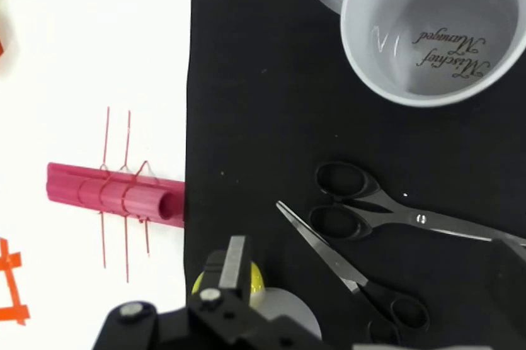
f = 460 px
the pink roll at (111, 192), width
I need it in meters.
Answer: 0.044 m
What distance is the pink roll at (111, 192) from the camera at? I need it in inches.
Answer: 16.9 in
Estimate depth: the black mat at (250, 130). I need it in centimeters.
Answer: 38.1 cm
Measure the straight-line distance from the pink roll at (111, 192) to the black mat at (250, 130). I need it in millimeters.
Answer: 151 mm
